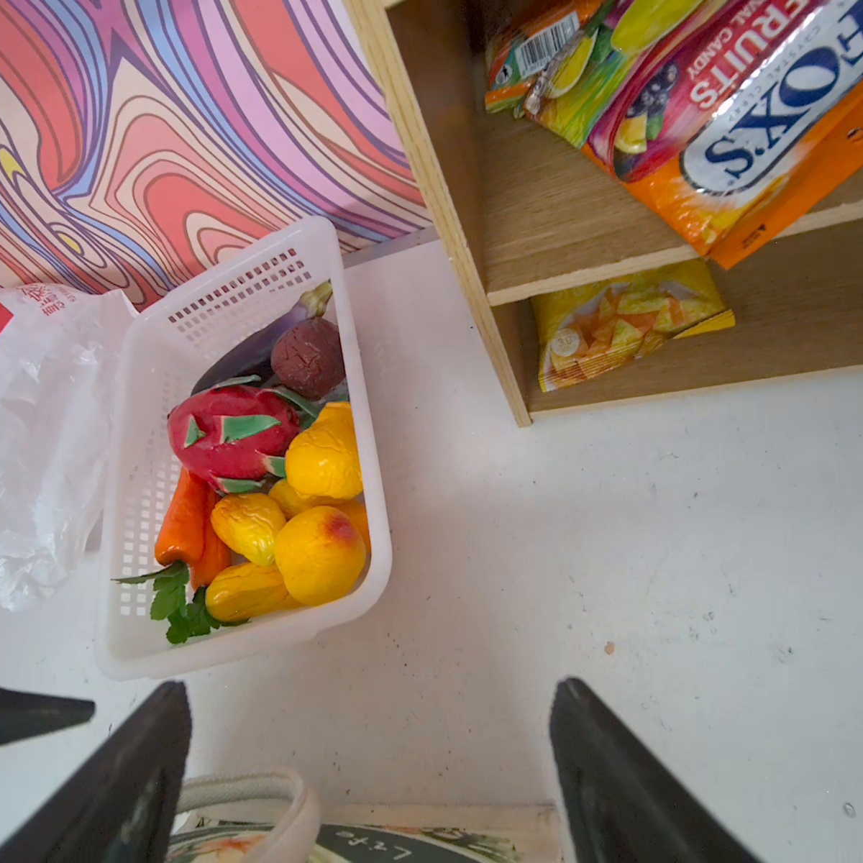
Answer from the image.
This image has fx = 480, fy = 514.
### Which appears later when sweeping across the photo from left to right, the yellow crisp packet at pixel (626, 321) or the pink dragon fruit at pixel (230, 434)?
the yellow crisp packet

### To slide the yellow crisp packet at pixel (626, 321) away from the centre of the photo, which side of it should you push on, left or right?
left

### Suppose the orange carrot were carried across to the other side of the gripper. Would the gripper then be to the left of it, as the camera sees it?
yes

